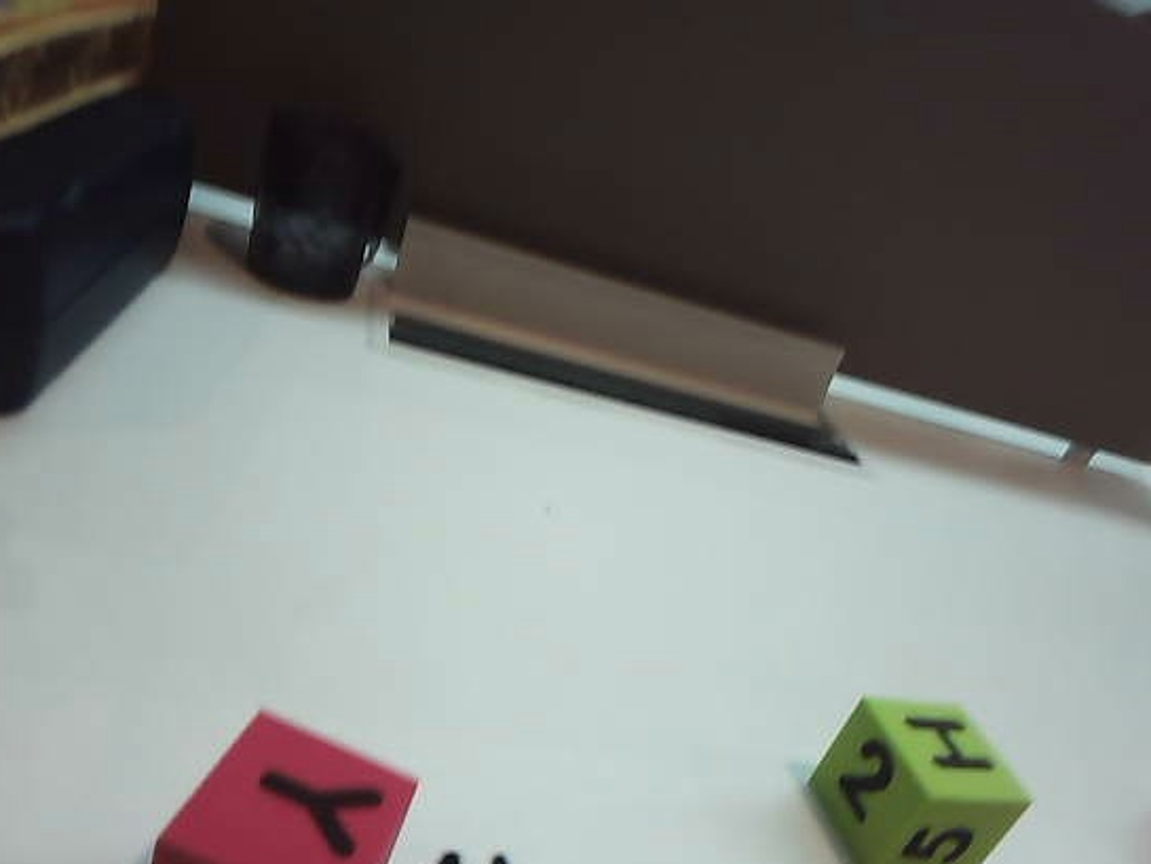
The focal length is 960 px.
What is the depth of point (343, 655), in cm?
37.6
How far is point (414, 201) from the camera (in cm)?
71.1
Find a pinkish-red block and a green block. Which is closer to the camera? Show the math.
Pinkish-red block: at (273, 856), depth ~ 23.5 cm
Green block: at (919, 797), depth ~ 35.1 cm
Compare the depths: 23.5 < 35.1
Closer: pinkish-red block
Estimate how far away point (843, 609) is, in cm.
54.3
